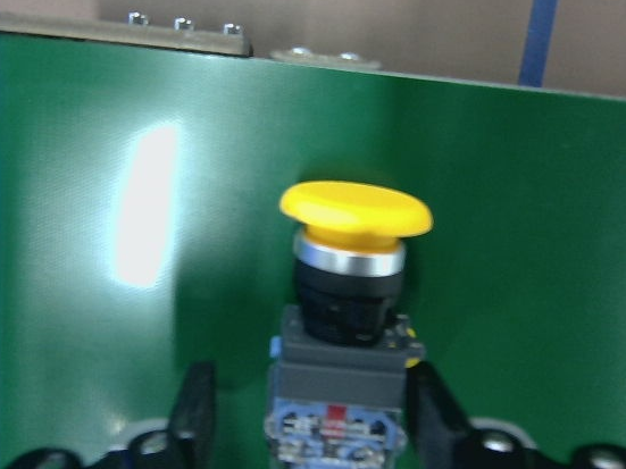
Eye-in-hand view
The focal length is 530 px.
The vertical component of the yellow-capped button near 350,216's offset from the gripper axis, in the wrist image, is 0.055 meters up.
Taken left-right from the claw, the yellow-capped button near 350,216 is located 0.007 meters right.
